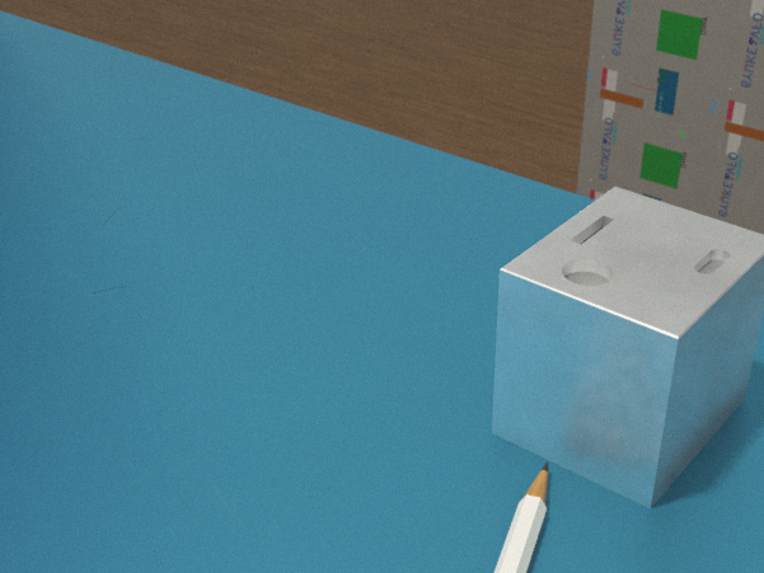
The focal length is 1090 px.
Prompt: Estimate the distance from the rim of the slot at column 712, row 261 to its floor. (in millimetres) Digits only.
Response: 4

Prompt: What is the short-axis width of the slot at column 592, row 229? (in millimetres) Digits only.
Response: 5

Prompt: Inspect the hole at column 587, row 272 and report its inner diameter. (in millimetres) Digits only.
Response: 17

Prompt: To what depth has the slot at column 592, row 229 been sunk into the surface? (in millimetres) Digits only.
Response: 5

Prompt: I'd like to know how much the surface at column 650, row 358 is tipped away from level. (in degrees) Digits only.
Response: 90

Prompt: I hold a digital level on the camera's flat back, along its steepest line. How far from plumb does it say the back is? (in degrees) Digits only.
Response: 32

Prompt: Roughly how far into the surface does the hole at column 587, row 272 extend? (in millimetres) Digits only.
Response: 5

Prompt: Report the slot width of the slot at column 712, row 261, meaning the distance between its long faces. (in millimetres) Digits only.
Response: 7

